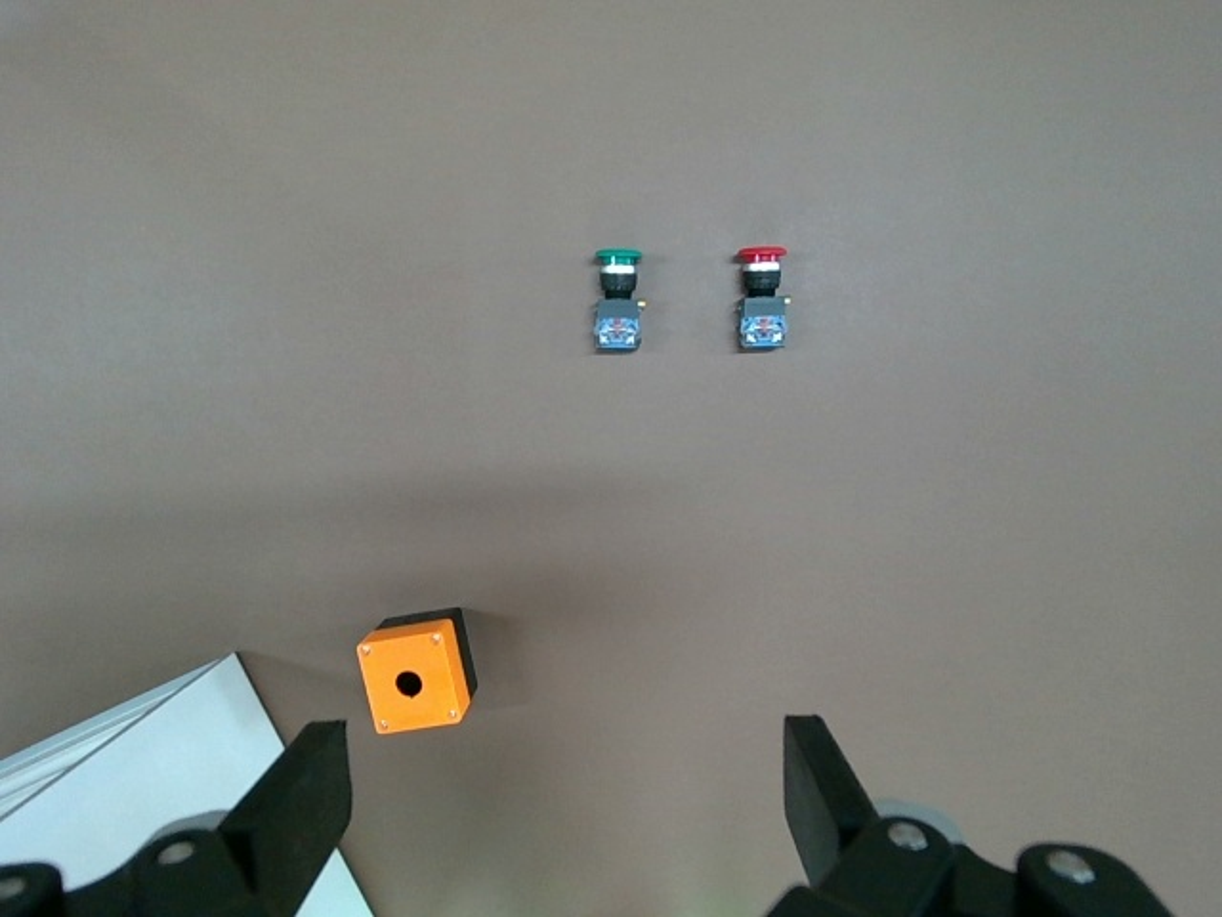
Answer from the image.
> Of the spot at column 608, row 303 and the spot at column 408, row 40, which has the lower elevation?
The spot at column 408, row 40
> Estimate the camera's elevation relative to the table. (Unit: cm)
61.8 cm
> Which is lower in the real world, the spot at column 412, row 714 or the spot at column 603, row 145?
The spot at column 603, row 145
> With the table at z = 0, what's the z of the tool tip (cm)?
46.5 cm
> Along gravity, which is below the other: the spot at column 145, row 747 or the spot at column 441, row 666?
The spot at column 441, row 666
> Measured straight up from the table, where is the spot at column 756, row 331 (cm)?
2.7 cm
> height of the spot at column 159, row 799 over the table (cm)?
16.0 cm
